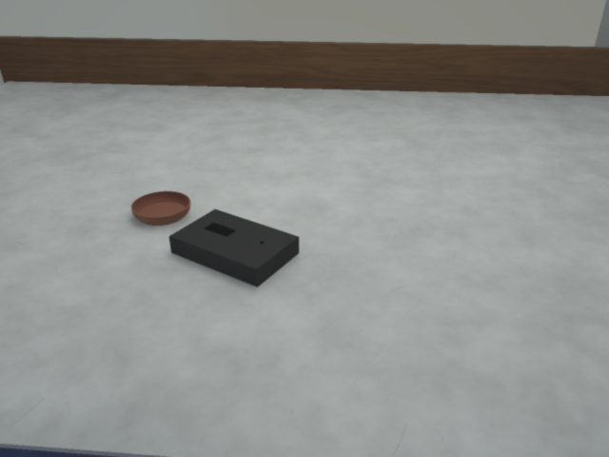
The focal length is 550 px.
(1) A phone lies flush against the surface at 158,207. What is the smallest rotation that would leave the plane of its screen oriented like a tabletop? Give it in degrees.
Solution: 2
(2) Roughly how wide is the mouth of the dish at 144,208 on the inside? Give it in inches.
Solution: 3
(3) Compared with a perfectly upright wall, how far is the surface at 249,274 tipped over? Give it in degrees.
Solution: 0
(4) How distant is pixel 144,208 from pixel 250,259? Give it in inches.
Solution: 9
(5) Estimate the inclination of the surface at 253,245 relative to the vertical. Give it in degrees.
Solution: 90
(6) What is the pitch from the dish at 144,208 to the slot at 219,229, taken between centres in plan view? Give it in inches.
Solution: 5
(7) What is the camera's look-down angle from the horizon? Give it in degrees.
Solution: 30
